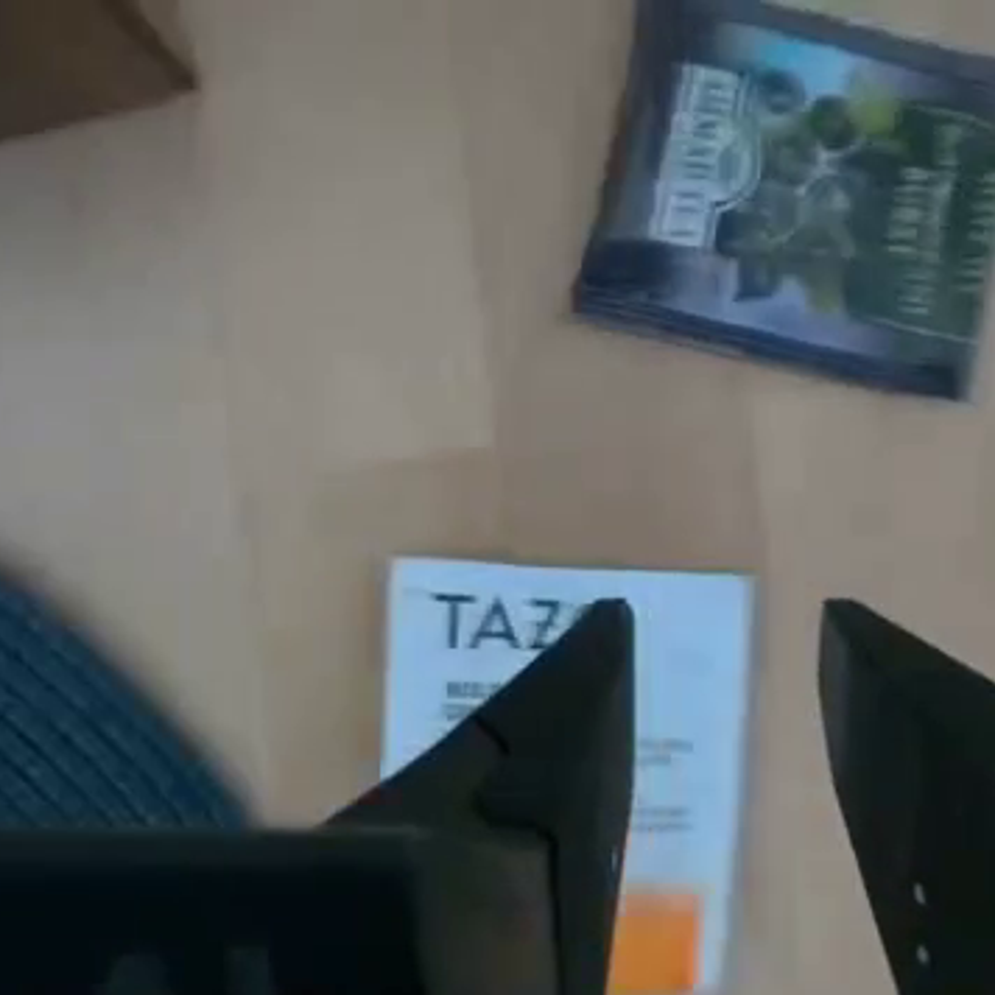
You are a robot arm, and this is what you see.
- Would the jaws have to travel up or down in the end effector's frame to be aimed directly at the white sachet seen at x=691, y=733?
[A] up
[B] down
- B
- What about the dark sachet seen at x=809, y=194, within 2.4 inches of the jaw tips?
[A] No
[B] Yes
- A
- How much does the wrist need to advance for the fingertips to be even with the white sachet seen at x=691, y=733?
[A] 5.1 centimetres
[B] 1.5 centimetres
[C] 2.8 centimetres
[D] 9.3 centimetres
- A
